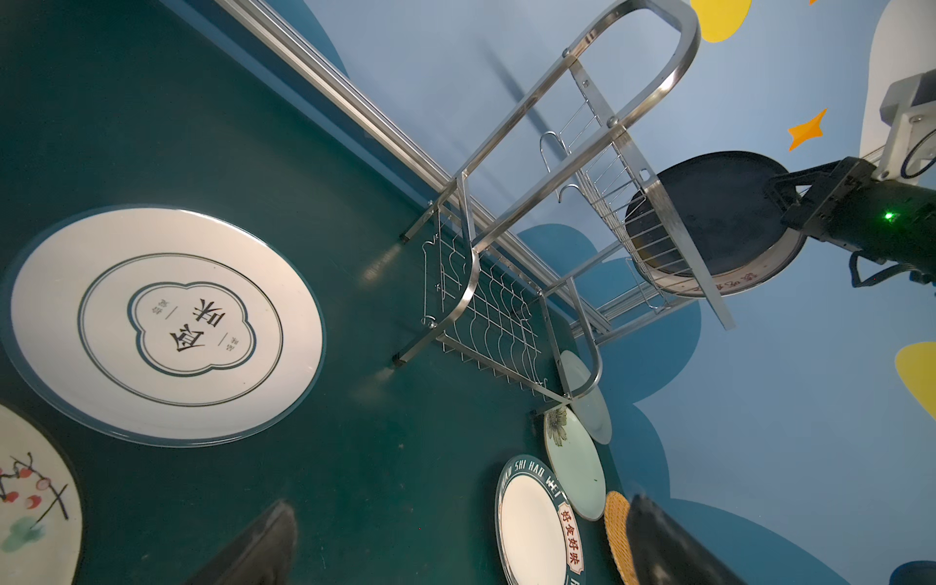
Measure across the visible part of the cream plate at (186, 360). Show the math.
Physical size: about 18.3 cm
Edges: (147, 443), (182, 210)
Size in pixels = sqrt((182 - 147)^2 + (443 - 210)^2) = 236 px
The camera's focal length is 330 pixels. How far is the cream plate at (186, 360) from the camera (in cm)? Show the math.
Distance from the camera = focal length * physical size / size in pixels = 330 * 18.3 / 236 = 25.6 cm
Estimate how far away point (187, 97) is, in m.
0.360
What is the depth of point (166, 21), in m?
0.384
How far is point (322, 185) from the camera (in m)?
0.449
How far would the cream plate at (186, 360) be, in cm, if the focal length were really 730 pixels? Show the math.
Distance from the camera = focal length * physical size / size in pixels = 730 * 18.3 / 236 = 56.6 cm
